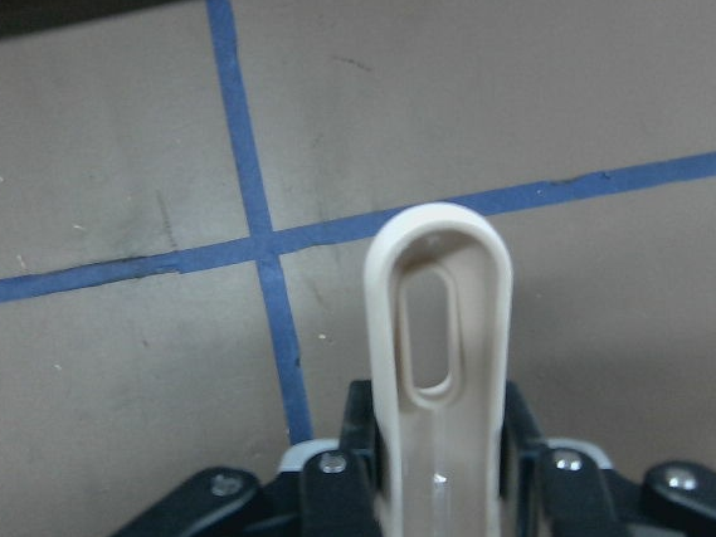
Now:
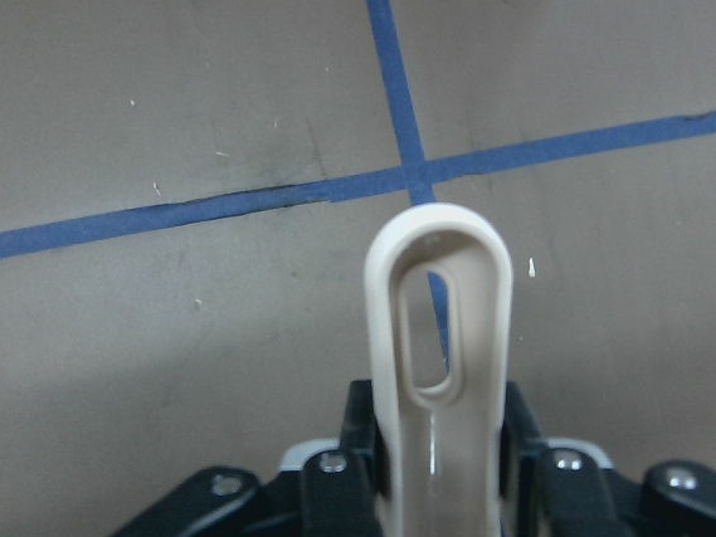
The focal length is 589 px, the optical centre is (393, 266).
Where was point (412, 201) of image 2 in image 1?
[259, 273]
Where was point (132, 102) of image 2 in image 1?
[1, 178]
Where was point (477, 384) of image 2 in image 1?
moved
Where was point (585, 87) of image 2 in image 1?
[442, 152]
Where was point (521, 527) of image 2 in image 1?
on the gripper
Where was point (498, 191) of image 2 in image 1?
[346, 262]
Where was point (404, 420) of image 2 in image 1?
moved
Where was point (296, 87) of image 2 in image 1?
[149, 160]
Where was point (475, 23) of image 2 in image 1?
[328, 88]
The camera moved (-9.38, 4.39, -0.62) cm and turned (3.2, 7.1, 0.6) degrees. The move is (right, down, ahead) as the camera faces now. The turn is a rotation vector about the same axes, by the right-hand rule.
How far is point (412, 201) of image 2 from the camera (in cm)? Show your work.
Same point in image 1: (259, 273)
Lens distortion: small
Corrected for the turn = (259, 273) rotated by (-3.2, -7.1, -0.6) degrees = (179, 309)
Disparity in x = 179 - 412 = -233 px
Pixels from centre = 179 - 393 = -214 px
Depth = (focal length · move right - pixels from centre · move ahead) / disparity = (589 · (-9.38) - (-214) · (-0.62)) / (-233) = (-5524.82 - 132.68) / (-233) = -5657.5 / (-233) = 24.3 cm
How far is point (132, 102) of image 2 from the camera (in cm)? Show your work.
Same point in image 1: (1, 178)
Lens distortion: small
Corrected for the turn = (1, 178) rotated by (-3.2, -7.1, -0.6) degrees = (-112, 209)
Disparity in x = -112 - 132 = -244 px
Pixels from centre = -112 - 393 = -505 px
Depth = (focal length · move right - pixels from centre · move ahead) / disparity = (589 · (-9.38) - (-505) · (-0.62)) / (-244) = (-5524.82 - 313.1) / (-244) = -5837.92 / (-244) = 23.9 cm
